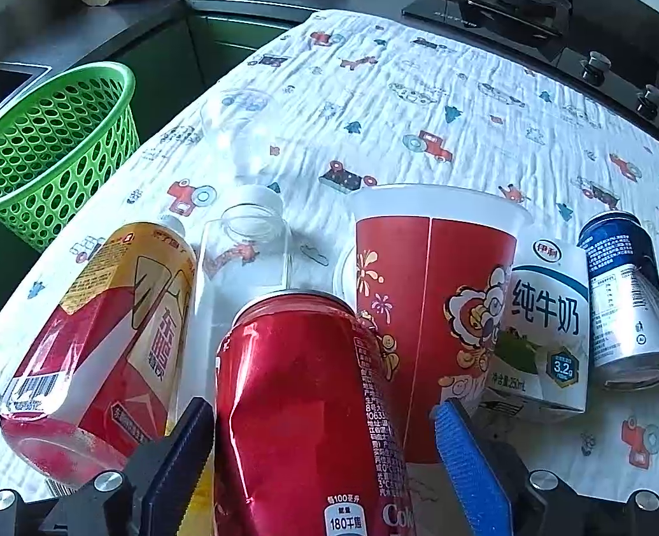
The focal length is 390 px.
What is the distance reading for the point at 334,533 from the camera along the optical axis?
80mm

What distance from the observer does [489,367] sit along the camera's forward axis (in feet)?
0.575

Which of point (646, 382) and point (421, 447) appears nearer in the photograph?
point (421, 447)

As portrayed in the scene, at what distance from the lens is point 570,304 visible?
0.194m

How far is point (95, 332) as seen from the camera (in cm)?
13.5

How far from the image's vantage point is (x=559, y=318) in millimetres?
189

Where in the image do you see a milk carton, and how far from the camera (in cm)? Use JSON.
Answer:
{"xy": [545, 329], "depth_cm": 18.7}

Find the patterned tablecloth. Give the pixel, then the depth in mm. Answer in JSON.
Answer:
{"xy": [514, 125], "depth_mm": 341}

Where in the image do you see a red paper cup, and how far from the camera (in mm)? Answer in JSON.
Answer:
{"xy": [425, 304], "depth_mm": 148}

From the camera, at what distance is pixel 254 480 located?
9.0 cm

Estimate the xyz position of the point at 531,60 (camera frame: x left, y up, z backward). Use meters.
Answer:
(-0.289, 0.305, -0.455)

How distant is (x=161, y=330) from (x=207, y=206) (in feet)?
0.467

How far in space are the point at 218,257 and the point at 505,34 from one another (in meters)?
0.558

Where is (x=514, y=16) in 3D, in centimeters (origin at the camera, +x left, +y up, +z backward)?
(-32.5, 45.0, -53.2)

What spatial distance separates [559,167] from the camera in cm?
31.2

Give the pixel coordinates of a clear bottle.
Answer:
(246, 266)

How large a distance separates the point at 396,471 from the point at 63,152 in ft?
2.132

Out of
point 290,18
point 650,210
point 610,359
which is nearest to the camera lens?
point 610,359

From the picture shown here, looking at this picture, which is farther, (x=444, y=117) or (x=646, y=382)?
(x=444, y=117)

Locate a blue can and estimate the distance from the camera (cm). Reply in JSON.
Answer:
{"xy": [628, 304], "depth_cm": 17.6}

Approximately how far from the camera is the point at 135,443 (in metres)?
0.122

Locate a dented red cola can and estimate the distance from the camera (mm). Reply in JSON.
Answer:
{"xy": [310, 444], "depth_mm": 97}

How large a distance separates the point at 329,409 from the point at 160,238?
0.487 feet
